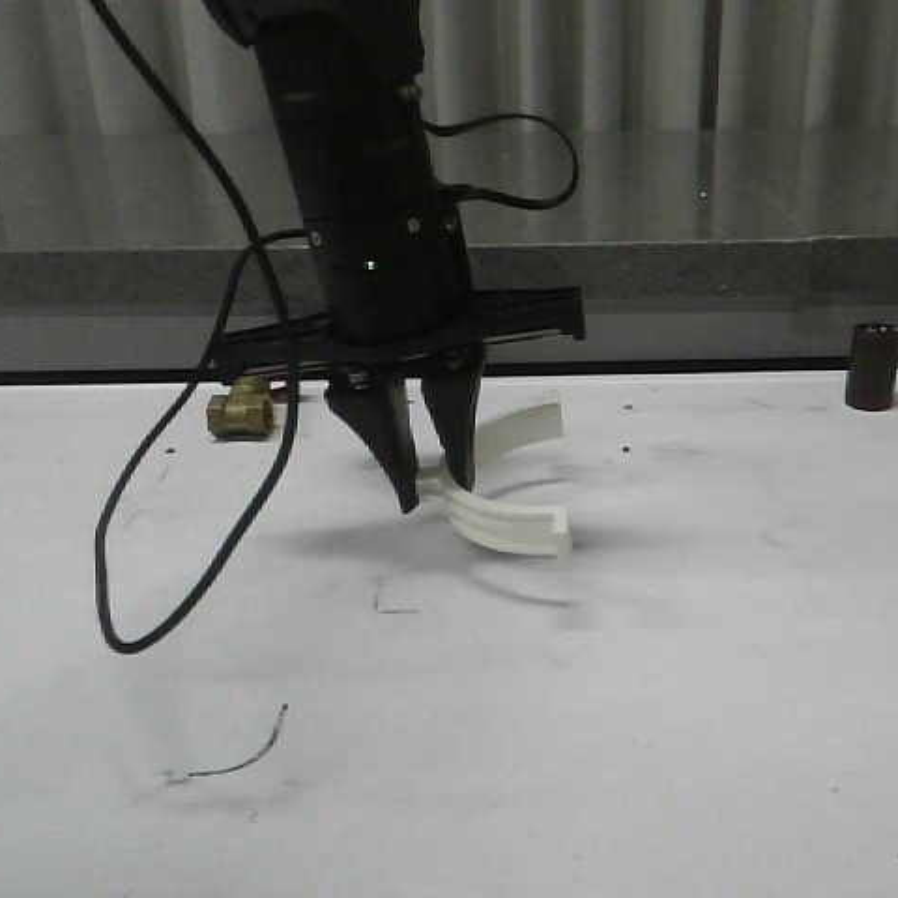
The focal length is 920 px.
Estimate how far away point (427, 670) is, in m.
0.36
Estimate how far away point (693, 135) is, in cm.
120.4
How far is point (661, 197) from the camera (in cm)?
125.4
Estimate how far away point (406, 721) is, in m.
0.34
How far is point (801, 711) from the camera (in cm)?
34.3
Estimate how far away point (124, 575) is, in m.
0.43
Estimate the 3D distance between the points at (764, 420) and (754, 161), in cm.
79.7
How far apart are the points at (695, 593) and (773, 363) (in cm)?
29.2
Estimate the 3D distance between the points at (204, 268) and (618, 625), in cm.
40.5
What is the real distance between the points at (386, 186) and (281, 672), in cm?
19.6
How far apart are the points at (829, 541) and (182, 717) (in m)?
0.30
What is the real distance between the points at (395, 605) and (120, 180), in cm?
108.6
